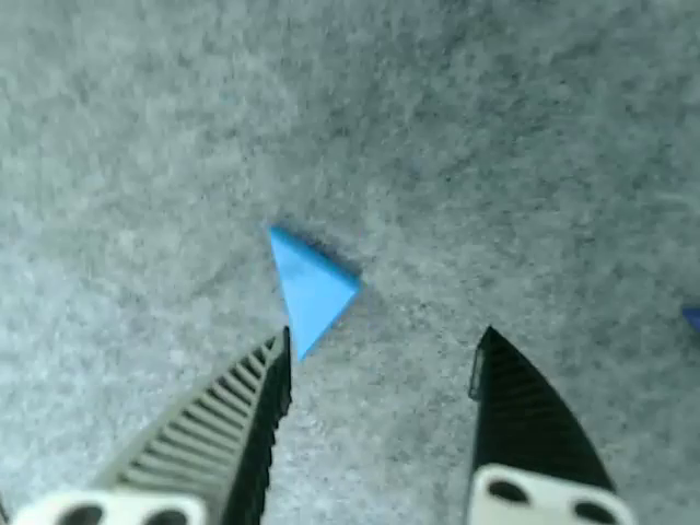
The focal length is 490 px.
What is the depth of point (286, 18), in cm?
13.7
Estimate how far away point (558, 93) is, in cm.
14.0
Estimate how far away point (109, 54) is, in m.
0.142
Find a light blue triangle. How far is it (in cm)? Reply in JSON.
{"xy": [312, 287], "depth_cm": 15.5}
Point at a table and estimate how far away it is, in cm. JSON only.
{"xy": [546, 130], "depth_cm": 14.4}
